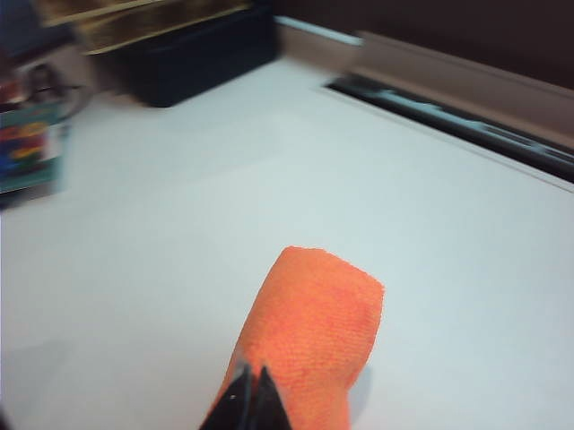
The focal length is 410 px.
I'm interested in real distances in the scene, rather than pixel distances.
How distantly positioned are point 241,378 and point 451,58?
1.978 feet

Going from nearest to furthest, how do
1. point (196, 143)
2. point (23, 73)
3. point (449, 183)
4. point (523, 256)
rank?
point (523, 256), point (449, 183), point (196, 143), point (23, 73)

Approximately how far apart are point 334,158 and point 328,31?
1.175ft

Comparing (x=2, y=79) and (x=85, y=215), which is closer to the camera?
(x=85, y=215)

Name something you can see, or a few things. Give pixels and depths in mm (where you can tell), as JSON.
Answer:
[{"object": "letter magnets", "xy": [27, 144], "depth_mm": 532}, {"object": "orange cloth", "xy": [318, 331]}]

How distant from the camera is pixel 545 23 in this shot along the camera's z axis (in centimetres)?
50.6

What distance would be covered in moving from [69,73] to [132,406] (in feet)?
2.138

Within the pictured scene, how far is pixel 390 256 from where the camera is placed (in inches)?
16.41

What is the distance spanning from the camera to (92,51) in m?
0.588

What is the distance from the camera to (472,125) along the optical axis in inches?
21.98

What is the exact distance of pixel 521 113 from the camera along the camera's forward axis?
0.553 meters

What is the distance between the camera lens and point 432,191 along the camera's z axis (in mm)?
477

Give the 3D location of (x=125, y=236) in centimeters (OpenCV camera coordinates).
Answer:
(-18.8, 2.6, 46.1)

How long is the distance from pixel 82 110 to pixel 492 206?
615 millimetres

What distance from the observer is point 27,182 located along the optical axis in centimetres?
49.7

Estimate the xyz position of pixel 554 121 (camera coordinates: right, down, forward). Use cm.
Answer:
(33.9, -11.9, 52.9)

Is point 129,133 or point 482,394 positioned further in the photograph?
point 129,133

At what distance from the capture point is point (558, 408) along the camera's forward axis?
308 millimetres
